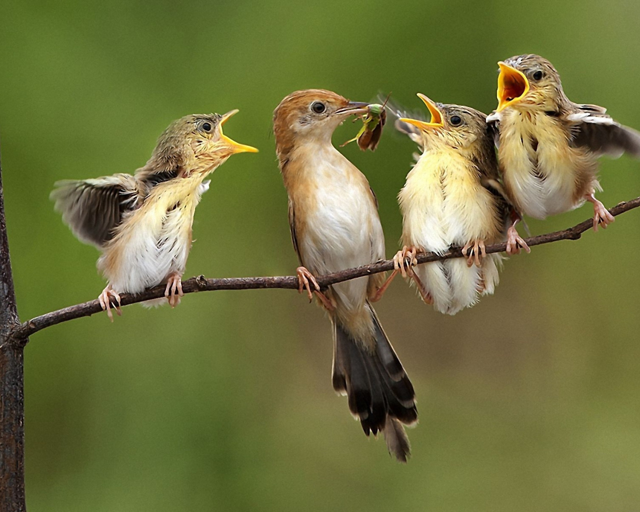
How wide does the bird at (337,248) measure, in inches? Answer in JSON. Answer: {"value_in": 0.9}
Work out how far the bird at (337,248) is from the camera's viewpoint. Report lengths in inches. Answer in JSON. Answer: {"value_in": 13.1}
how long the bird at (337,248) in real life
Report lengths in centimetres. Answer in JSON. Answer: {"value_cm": 10.0}
